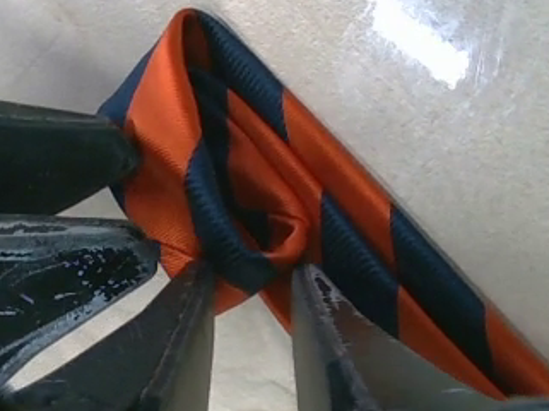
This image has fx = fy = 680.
What lateral offset separates the fabric @ (x=245, y=185) from the gripper's fingertips? Reply in plain English.
It's 1 millimeter left.
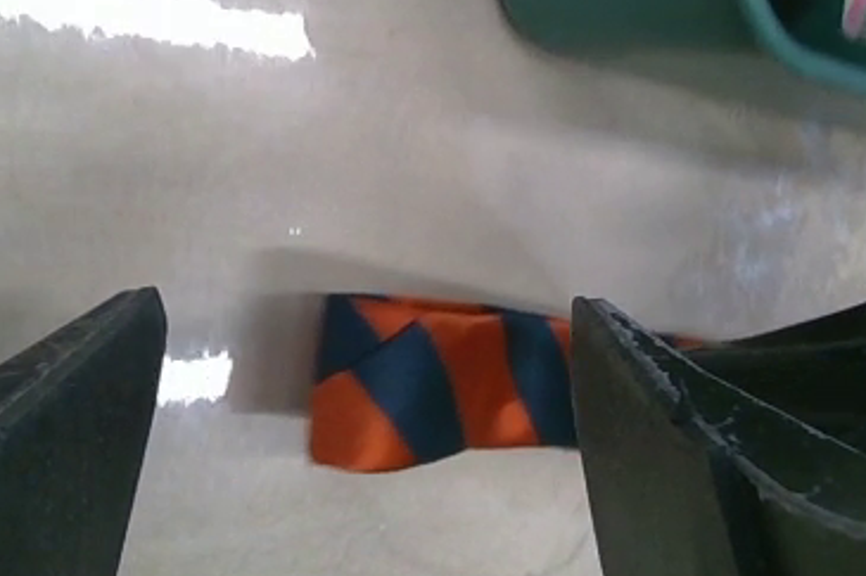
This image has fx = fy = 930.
What lateral offset separates the orange-red navy-striped fabric necktie @ (x=423, y=382) from the gripper's fingertips? Reply in plain English.
It's 10 millimeters right.
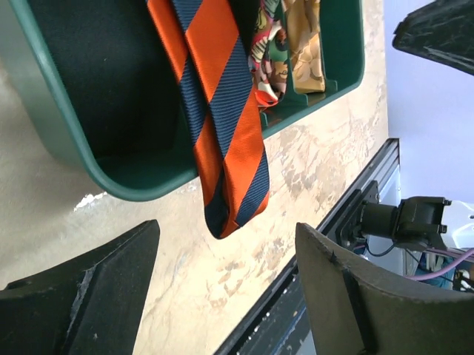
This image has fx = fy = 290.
What lateral offset separates the orange-red navy-striped fabric necktie @ (x=198, y=31) from the gripper's fingertips? Reply in plain English.
It's 11 millimeters left.
